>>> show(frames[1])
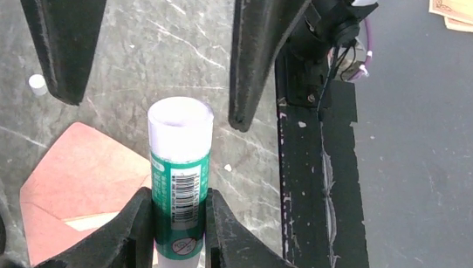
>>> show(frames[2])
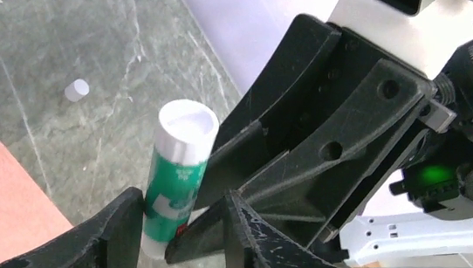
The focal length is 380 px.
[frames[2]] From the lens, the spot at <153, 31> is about 58.7 centimetres away.
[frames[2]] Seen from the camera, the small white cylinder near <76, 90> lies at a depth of 40.8 centimetres.
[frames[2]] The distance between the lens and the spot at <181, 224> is 14.4 centimetres.
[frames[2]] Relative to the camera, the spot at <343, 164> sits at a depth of 17.3 centimetres.
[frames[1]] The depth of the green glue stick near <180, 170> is 11.4 centimetres.
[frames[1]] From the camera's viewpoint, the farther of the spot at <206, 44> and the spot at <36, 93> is the spot at <206, 44>.
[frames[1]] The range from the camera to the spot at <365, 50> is 63.1 centimetres.
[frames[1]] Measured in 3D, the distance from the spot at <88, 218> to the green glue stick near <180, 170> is 36.7 centimetres.
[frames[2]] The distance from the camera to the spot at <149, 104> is 52.4 centimetres.
